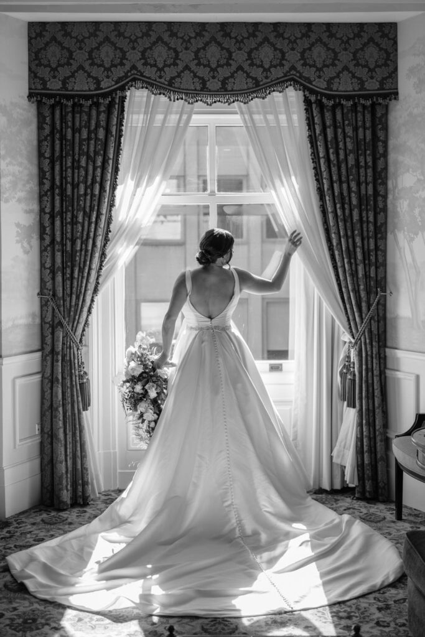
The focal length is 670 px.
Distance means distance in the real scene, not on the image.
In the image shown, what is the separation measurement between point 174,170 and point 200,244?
1.11 m

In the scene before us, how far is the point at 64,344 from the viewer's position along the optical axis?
14.9ft

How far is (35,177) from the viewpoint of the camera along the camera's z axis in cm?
454

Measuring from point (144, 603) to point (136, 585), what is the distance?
198 millimetres

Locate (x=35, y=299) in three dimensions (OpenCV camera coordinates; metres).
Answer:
(-1.21, -0.13, 4.55)

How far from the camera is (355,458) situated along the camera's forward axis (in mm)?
4648

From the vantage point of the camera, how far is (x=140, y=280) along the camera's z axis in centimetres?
502

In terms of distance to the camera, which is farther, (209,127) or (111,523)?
(209,127)

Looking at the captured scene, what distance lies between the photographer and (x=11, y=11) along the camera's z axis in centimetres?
422

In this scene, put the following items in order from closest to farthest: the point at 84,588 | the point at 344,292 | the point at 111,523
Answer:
the point at 84,588 < the point at 111,523 < the point at 344,292

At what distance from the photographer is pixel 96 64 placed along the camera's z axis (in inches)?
175

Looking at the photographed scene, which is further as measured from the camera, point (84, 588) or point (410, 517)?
point (410, 517)

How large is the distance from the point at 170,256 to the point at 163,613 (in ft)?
8.88

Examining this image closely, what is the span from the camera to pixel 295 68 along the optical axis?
177 inches

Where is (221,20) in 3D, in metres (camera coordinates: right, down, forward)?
(0.06, -1.98, 4.43)

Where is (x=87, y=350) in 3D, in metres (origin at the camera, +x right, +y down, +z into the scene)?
(-0.91, 0.23, 4.88)

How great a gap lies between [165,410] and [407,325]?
1.73 meters

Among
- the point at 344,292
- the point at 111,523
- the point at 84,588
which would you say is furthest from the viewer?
the point at 344,292

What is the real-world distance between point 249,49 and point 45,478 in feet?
10.6

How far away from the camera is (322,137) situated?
14.9 ft

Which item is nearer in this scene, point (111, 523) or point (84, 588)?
point (84, 588)

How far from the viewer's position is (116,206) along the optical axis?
466 cm

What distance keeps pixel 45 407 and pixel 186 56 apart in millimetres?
2544
